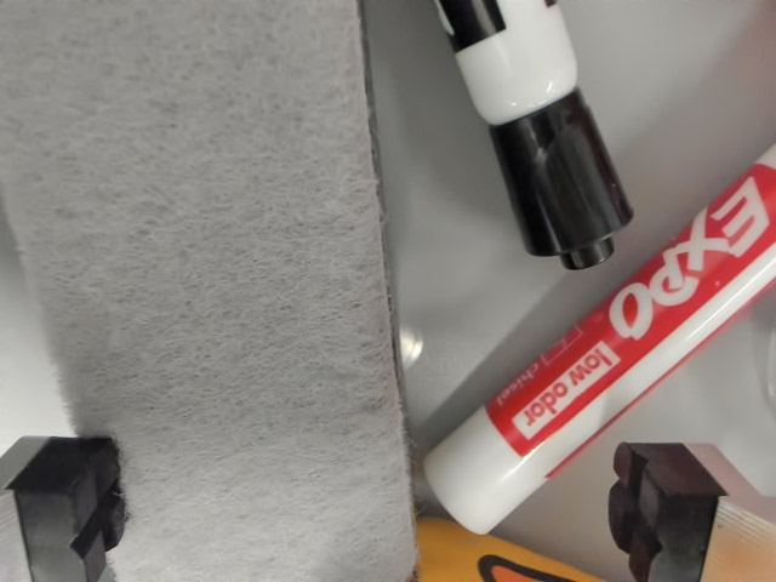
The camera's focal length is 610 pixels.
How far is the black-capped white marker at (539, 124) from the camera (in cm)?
9.6
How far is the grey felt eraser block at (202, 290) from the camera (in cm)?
8.8
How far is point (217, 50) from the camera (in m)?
0.079
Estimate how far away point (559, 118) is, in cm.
9.7
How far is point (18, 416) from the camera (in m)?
0.128
